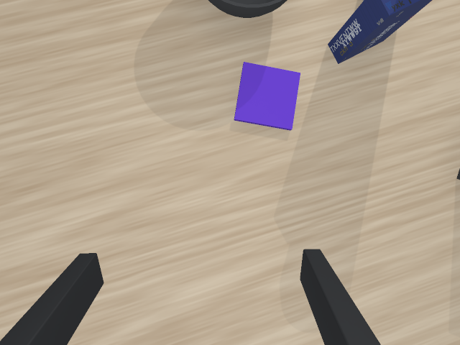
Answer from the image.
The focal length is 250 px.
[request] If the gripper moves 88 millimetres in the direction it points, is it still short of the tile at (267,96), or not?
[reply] Yes
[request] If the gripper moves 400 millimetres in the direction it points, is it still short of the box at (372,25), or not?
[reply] No
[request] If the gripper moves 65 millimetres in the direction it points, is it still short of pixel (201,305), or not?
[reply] Yes
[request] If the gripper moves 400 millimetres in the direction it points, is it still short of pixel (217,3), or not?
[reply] No
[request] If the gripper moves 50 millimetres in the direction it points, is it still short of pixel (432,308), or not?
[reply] Yes
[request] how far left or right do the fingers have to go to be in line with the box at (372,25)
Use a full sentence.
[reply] The off-center distance of the box at (372,25) from the gripper centerline is 141 millimetres to the right.
